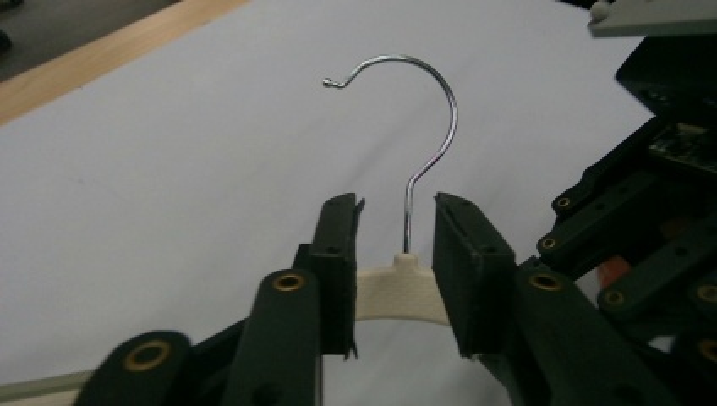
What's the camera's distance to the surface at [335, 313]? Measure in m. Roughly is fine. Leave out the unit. 0.08
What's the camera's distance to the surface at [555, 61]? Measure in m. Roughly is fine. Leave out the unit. 0.33
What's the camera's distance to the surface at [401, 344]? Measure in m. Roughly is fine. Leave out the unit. 0.19
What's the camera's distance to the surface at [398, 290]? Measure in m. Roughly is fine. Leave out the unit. 0.12
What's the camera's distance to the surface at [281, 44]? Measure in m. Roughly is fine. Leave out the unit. 0.34
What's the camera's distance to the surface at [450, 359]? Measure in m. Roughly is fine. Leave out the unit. 0.18
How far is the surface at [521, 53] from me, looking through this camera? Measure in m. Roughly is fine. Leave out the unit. 0.34
